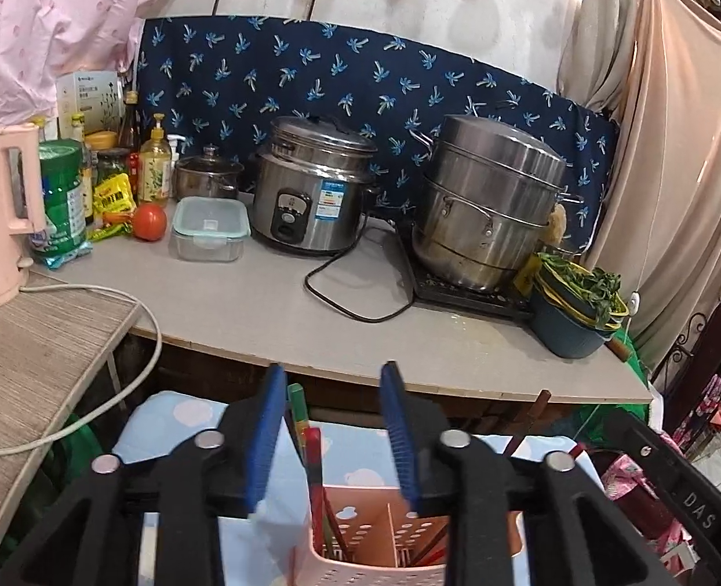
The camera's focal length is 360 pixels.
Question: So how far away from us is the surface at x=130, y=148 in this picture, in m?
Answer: 0.677 m.

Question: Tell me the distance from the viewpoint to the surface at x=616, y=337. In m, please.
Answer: 0.764 m.

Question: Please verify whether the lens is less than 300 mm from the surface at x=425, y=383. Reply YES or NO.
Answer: NO.

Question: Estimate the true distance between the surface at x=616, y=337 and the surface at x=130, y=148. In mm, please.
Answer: 1324 mm.

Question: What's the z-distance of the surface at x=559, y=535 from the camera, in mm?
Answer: 50 mm.

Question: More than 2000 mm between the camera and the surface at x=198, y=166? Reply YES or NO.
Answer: NO.

